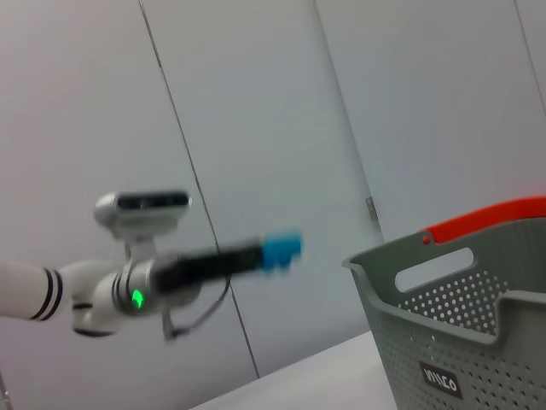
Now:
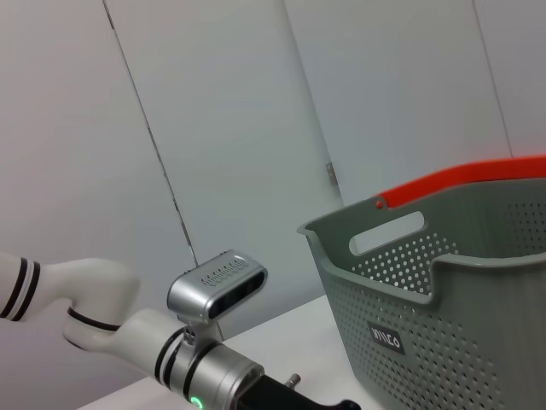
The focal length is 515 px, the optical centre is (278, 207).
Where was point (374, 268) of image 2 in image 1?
[421, 306]
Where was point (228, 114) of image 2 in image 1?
[268, 148]
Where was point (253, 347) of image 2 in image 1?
[292, 386]
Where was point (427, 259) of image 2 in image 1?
[478, 298]
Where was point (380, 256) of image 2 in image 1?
[427, 293]
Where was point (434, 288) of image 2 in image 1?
[500, 327]
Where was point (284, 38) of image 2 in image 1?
[325, 74]
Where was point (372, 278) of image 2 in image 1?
[420, 316]
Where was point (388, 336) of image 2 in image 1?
[443, 378]
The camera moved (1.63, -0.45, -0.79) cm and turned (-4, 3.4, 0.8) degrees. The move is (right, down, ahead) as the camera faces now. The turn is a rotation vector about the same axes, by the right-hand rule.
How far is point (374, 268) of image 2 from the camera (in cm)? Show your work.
Same point in image 1: (421, 306)
Lens distortion: small
Corrected for the turn = (421, 306) rotated by (4, -3.4, -0.8) degrees = (388, 266)
Shift in x = 388 - 374 = 14 px
Pixels from centre = 388 - 278 = 110 px
Depth = (focal length × move right - pixels from centre × move ahead) / shift = (515 × 1.63 - 110 × (-0.79)) / 14 = (839.45 - (-86.9)) / 14 = 926.35 / 14 = 66.2 cm
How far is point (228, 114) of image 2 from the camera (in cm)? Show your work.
Same point in image 1: (268, 148)
Lens distortion: small
Corrected for the turn = (268, 148) rotated by (4, -3.4, -0.8) degrees = (236, 111)
Shift in x = 236 - 228 = 8 px, too small to triangulate
Depth by eye ≈ 93.8 cm
